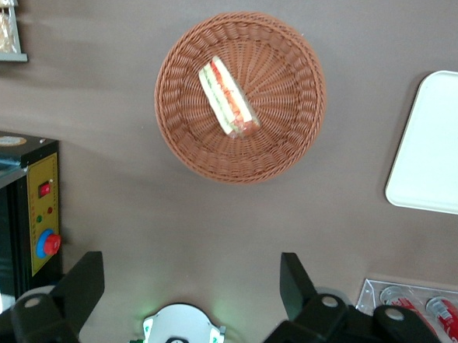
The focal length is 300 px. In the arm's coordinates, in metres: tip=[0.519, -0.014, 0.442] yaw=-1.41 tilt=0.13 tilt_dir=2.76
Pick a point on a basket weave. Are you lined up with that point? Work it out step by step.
Basket weave: pixel (270, 59)
Spot straight below the gripper: (224, 124)
Gap right in the picture ≈ 0.084 m
Gap up in the picture ≈ 0.119 m
Picture right, in the arm's axes = (cos(yaw), sin(yaw)) = (cos(-1.41), sin(-1.41)) = (0.160, -0.987)
Picture up, in the arm's axes = (-sin(yaw), cos(yaw)) = (0.987, 0.160)
Move = gap right × picture right + gap up × picture up = 0.084 × (0.160, -0.987) + 0.119 × (0.987, 0.160) = (0.131, -0.064) m
Goal = tip + move = (0.519, -0.014) + (0.131, -0.064) = (0.650, -0.078) m
Length of the move = √(0.131² + (-0.064)²) = 0.146 m
Lined up (within 0.02 m)? 0.146 ≥ 0.02, so no
